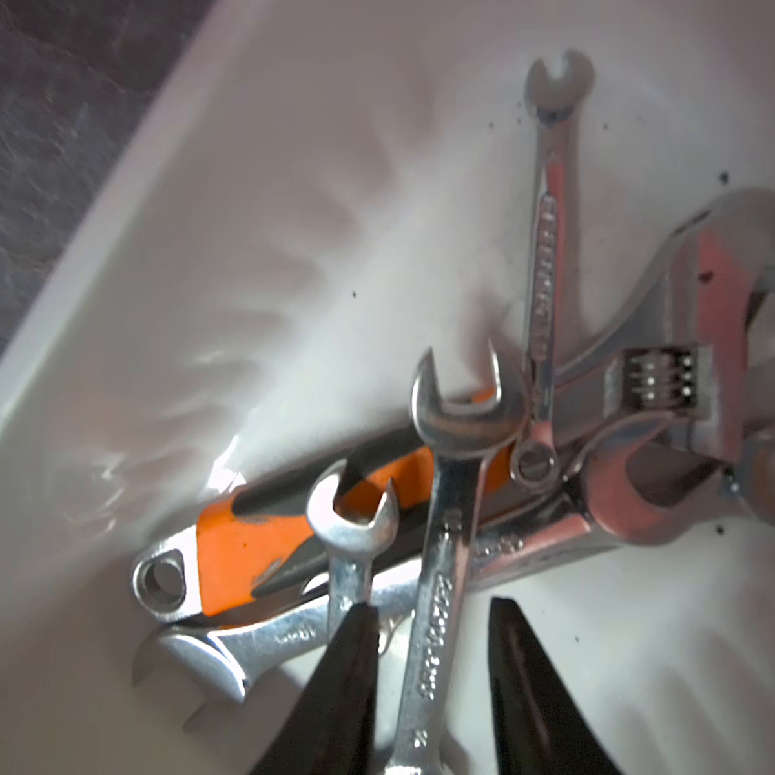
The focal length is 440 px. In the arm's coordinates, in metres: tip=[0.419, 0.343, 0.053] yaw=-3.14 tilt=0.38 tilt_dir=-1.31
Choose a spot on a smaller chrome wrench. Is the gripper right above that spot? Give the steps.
Smaller chrome wrench: pixel (355, 542)
Spot straight below the gripper: (437, 578)
Offset right in the image: about -0.022 m
Offset up in the image: about 0.010 m
Image right, in the arm's axes = (cos(yaw), sin(yaw)) = (cos(-3.14), sin(-3.14)) = (-1.000, -0.002)
Image up, in the arm's axes = (-sin(yaw), cos(yaw)) = (0.002, -1.000)
Move = offset right * image right + offset up * image up = -0.022 * (-1.000, -0.002) + 0.010 * (0.002, -1.000) = (0.022, -0.010) m
New position = tip + move = (0.419, 0.343) + (0.022, -0.010) = (0.441, 0.333) m
Length of the move = sqrt(0.022^2 + (-0.010)^2) = 0.024 m
Lined up (within 0.02 m)? 0.024 >= 0.02, so no
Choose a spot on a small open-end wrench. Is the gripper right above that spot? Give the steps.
Small open-end wrench: pixel (553, 95)
Spot straight below the gripper: (437, 578)
Offset right in the image: about 0.027 m
Offset up in the image: about 0.117 m
Image right, in the arm's axes = (cos(yaw), sin(yaw)) = (cos(-3.14), sin(-3.14)) = (-1.000, -0.002)
Image up, in the arm's axes = (-sin(yaw), cos(yaw)) = (0.002, -1.000)
Move = offset right * image right + offset up * image up = 0.027 * (-1.000, -0.002) + 0.117 * (0.002, -1.000) = (-0.027, -0.117) m
New position = tip + move = (0.419, 0.343) + (-0.027, -0.117) = (0.392, 0.226) m
Length of the move = sqrt((-0.027)^2 + (-0.117)^2) = 0.120 m
Lined up (within 0.02 m)? 0.120 >= 0.02, so no
